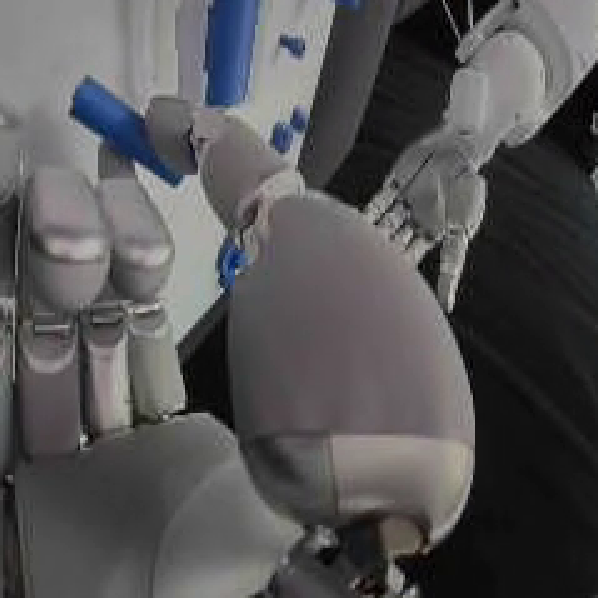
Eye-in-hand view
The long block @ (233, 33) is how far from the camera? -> 5.7 in.
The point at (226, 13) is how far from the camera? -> 5.4 in.
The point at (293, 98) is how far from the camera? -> 12.6 in.
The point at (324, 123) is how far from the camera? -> 19.1 in.
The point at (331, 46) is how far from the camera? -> 14.1 in.
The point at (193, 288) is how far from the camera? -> 13.2 in.
